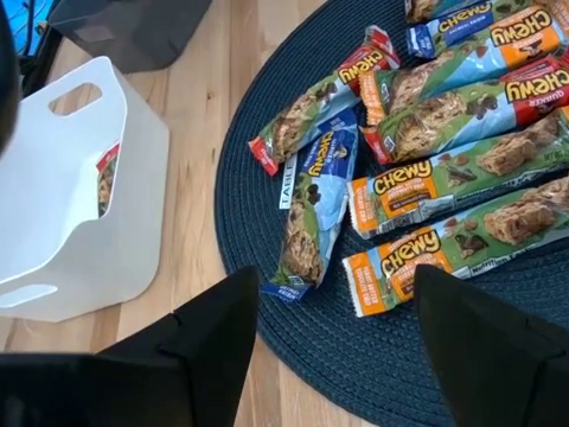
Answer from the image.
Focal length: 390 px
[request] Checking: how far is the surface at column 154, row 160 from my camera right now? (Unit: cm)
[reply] roughly 33.6 cm
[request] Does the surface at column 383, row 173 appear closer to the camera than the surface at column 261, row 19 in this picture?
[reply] yes
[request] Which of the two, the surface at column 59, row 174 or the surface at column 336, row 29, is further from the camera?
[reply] the surface at column 59, row 174
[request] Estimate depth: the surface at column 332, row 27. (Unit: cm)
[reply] roughly 34.0 cm
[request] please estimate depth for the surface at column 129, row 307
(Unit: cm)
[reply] roughly 29.5 cm
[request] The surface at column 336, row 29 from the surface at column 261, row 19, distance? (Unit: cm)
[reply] roughly 10.3 cm
